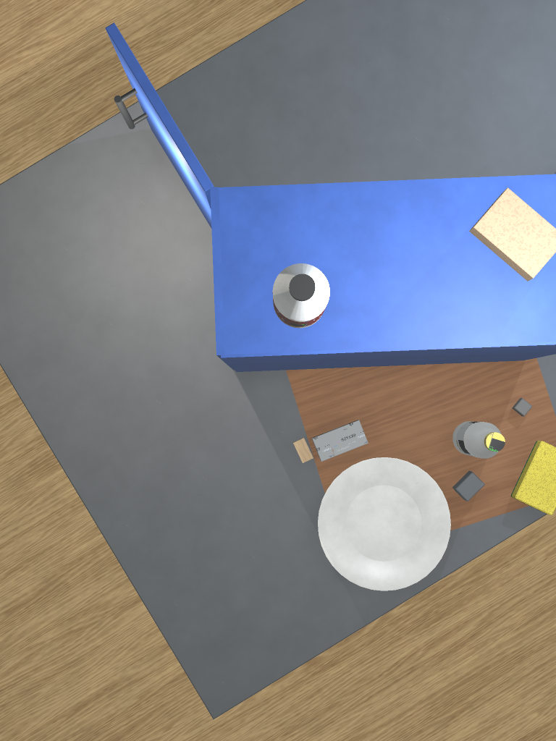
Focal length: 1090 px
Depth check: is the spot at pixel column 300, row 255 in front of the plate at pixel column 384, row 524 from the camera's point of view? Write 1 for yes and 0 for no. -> 1
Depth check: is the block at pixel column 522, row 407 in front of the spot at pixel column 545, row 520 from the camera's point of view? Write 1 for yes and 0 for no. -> 1
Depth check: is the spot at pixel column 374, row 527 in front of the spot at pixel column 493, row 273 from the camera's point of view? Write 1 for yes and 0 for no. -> 0
